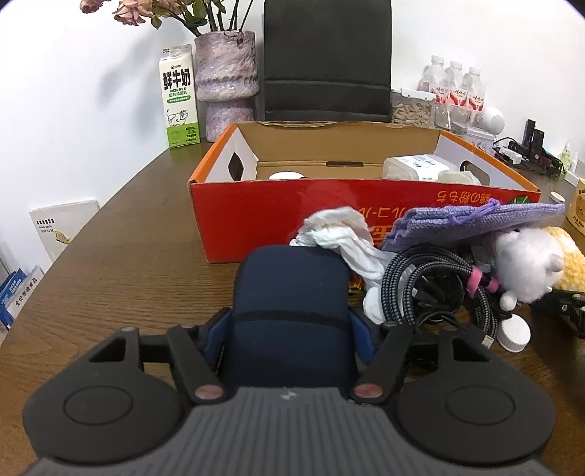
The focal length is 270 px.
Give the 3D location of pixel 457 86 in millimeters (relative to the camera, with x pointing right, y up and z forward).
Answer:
(424, 401, 510)

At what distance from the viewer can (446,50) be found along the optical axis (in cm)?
48.4

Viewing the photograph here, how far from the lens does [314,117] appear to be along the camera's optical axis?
0.510 meters

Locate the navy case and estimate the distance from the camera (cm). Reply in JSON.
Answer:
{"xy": [290, 311], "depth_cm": 13.1}

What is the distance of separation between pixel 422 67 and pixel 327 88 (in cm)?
29.6

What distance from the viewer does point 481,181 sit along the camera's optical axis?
0.285 metres

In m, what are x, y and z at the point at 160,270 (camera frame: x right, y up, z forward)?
(-0.112, -0.022, 0.216)

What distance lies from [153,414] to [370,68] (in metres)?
0.587

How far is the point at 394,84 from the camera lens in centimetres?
55.9

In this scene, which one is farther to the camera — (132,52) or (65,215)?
(65,215)

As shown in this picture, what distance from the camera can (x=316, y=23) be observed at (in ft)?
1.312

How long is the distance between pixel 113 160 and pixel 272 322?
31.13 inches

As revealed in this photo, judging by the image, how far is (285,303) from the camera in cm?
13.5

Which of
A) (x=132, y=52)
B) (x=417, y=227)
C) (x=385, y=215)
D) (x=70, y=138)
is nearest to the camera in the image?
(x=417, y=227)

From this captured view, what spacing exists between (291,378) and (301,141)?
13.59 inches

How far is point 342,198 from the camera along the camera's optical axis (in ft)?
0.608

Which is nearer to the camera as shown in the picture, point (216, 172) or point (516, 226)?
point (516, 226)

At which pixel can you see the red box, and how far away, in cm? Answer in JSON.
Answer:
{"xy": [274, 210], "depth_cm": 19.0}

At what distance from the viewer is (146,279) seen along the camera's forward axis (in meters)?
0.207
